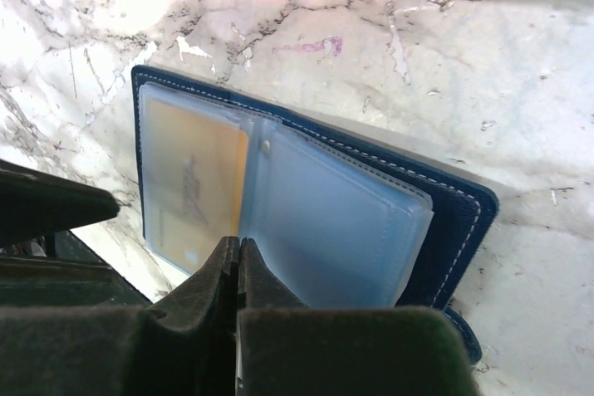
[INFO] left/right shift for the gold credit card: Left: 20 millimeters.
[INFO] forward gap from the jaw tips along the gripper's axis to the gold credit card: 33 millimeters.
